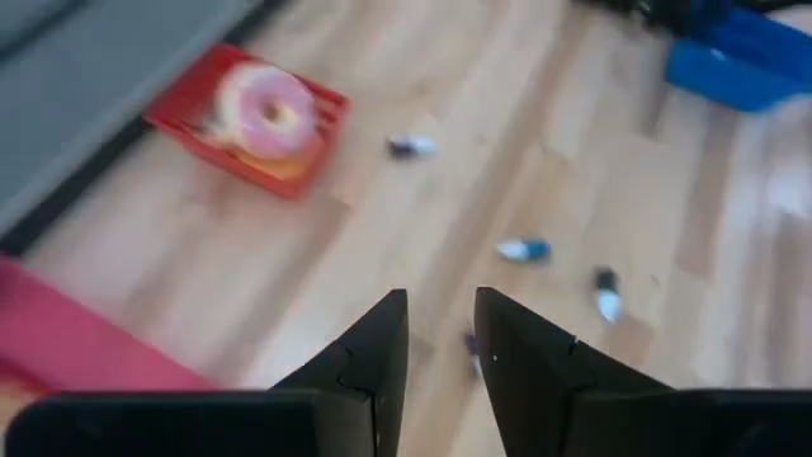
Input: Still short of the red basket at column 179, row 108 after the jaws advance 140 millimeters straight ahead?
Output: Yes
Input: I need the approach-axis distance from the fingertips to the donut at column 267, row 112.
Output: 27.8 centimeters
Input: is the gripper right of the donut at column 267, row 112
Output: Yes
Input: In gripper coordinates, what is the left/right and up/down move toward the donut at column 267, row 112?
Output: 13.6 centimeters left, 3.2 centimeters up
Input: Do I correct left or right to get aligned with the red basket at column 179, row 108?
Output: Left
